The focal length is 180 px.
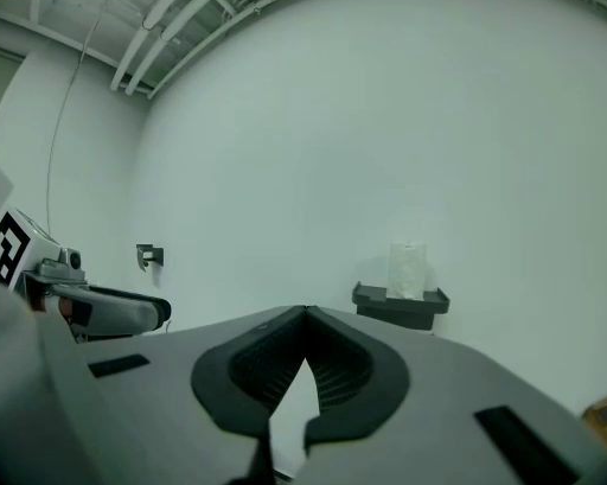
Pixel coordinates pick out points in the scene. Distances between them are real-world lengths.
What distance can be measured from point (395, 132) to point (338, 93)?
0.227 metres

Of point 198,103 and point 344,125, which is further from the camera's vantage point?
point 198,103

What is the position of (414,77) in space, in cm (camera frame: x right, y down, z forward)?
(31.5, -45.5, 32.4)

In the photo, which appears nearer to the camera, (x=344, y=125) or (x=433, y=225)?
(x=433, y=225)

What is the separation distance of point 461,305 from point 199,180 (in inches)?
39.33

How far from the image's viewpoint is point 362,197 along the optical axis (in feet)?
1.348

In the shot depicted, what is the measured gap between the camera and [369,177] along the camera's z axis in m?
0.401

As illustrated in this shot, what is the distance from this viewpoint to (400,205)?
1.225 feet

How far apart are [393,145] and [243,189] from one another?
0.482 m

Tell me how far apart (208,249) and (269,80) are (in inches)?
28.90

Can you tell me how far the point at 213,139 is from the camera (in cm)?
67.8

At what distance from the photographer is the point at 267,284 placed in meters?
0.533

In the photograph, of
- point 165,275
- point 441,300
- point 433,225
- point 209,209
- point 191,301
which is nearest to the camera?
point 441,300

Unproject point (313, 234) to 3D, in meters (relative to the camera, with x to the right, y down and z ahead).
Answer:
(0.026, -0.021, 0.467)

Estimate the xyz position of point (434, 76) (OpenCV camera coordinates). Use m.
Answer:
(0.370, -0.452, 0.298)

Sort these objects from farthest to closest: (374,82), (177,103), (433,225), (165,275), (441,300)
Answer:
1. (177,103)
2. (165,275)
3. (374,82)
4. (433,225)
5. (441,300)

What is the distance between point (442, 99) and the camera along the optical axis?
0.300 meters

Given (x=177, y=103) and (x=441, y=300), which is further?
(x=177, y=103)

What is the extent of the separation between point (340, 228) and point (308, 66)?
0.604m

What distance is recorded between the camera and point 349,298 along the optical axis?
429 mm

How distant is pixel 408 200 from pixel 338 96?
1.235ft

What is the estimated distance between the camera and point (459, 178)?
309 millimetres

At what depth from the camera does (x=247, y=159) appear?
1.892 ft
